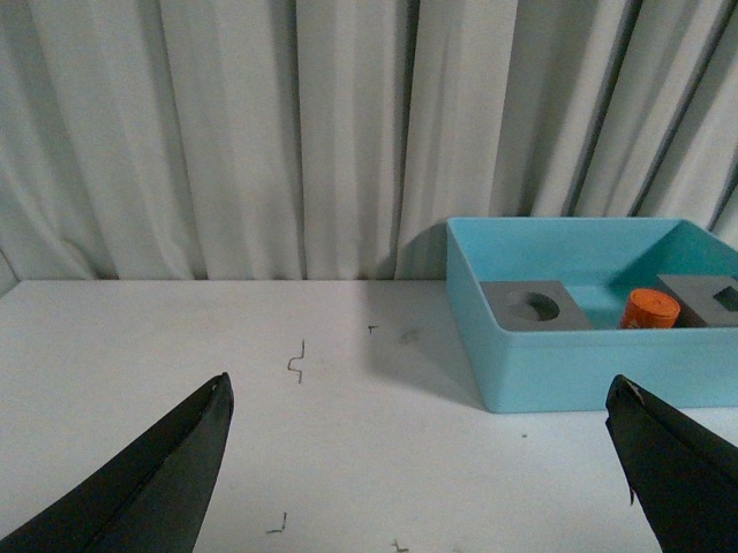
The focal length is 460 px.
### Moving forward 36 centimeters along where it's aimed, does the hand stay short of the orange cylinder seen at <649, 310>? Yes or no?
No

### do i go right to grab the gray cube seen at <526, 305>? Yes or no?
Yes

### Side offset from my fingertips to the orange cylinder seen at <649, 310>, in centimetres?
right 25.3

### depth of the gray cube seen at <526, 305>
(in centimetres)
45.8

